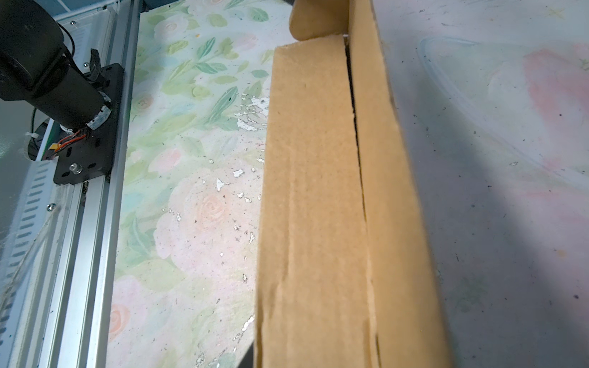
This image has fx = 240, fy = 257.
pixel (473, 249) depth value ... 196 mm
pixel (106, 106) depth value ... 368 mm
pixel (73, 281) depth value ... 274 mm
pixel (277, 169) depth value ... 88 mm
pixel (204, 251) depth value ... 254 mm
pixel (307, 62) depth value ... 114 mm
